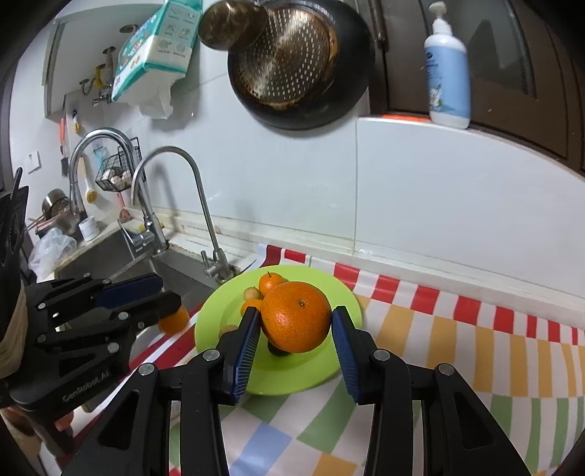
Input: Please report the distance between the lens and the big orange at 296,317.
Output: Looks like 4.2 in.
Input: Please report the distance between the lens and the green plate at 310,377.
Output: Looks like 8.1 in.
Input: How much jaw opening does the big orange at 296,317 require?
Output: Somewhere near 1.4 in.
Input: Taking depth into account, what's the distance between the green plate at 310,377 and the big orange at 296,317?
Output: About 5.5 in, straight-line.
